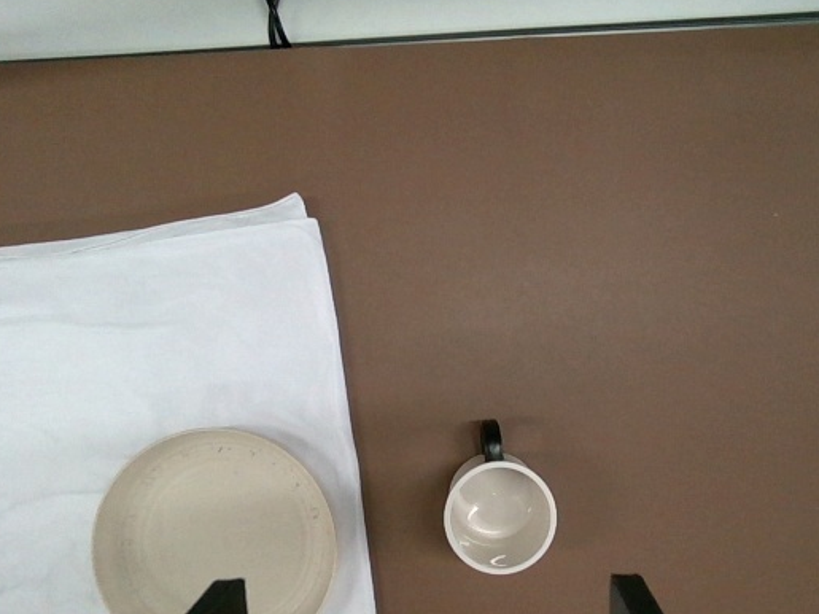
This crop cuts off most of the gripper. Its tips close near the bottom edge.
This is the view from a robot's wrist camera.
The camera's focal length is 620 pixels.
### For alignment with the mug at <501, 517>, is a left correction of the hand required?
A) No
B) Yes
A

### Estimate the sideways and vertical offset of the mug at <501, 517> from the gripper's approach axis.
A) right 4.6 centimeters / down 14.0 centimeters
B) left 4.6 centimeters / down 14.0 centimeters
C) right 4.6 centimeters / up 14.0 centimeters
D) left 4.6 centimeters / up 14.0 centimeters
A

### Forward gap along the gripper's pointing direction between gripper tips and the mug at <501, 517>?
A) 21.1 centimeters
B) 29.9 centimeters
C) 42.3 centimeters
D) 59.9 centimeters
C

